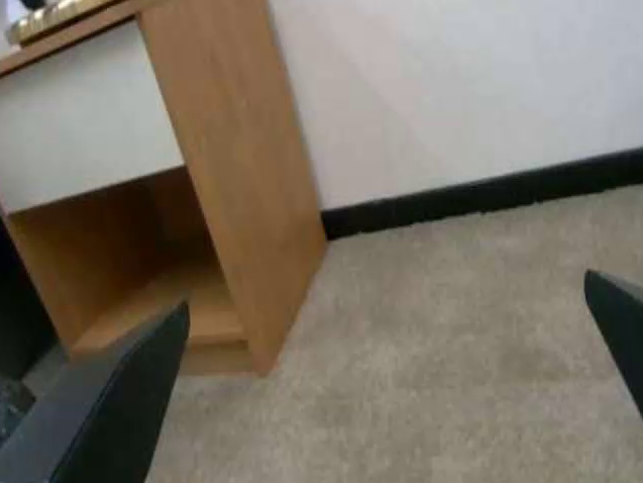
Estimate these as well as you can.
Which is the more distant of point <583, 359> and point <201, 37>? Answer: That's point <201, 37>.
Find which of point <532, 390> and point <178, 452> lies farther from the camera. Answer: The farther one is point <178, 452>.
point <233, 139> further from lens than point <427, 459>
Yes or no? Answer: yes
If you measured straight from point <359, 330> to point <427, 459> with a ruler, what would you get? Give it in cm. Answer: I'd say 23.5 cm.
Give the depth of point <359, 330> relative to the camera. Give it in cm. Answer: About 76.8 cm.
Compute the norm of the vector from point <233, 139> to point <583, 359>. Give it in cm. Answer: Around 52.2 cm, point to point.
